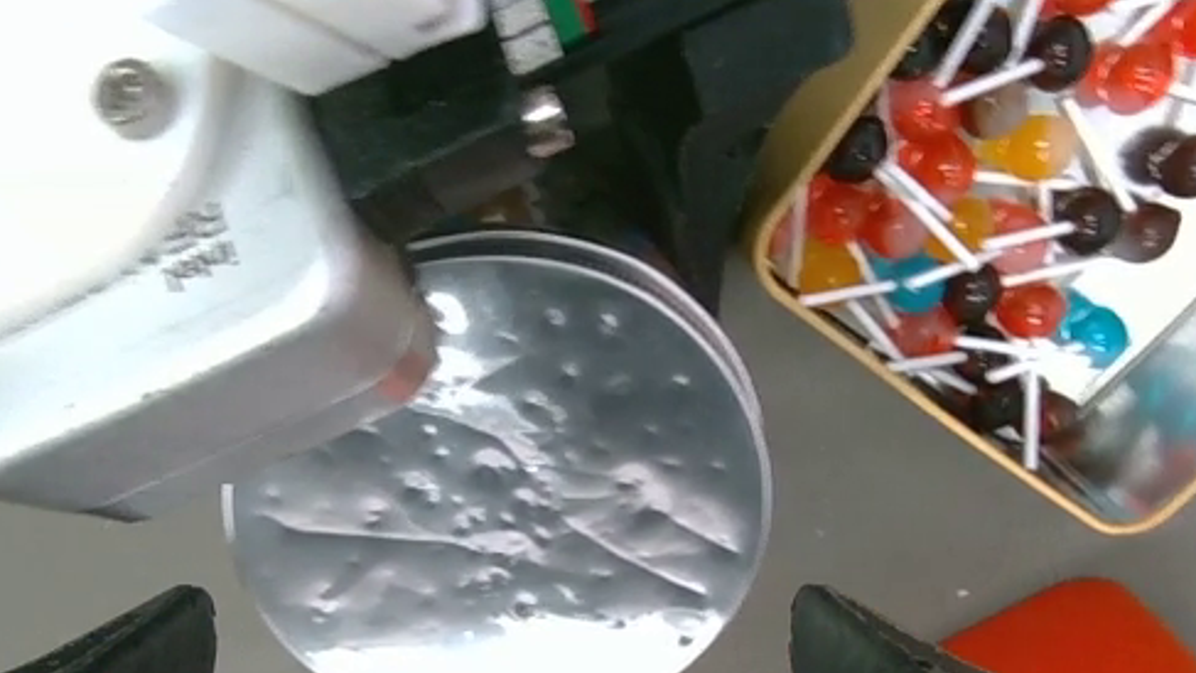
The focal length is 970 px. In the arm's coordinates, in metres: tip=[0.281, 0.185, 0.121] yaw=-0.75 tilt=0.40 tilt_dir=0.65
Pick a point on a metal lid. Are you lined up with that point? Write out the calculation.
Metal lid: pixel (507, 558)
Spot straight below the gripper: (497, 578)
Error right in the image ≈ 0.002 m
Error up in the image ≈ 0.004 m
Image right, in the arm's axes = (cos(yaw), sin(yaw)) = (cos(-0.75), sin(-0.75)) = (0.732, -0.682)
Image up, in the arm's axes = (-sin(yaw), cos(yaw)) = (0.682, 0.732)
Move = error right × image right + error up × image up = 0.002 × (0.732, -0.682) + 0.004 × (0.682, 0.732) = (0.004, 0.002) m
New position = tip + move = (0.281, 0.185) + (0.004, 0.002) = (0.285, 0.187) m
Distance to move = √(0.004² + 0.002²) = 0.004 m
Lined up (within 0.02 m)? 0.004 < 0.02, so yes
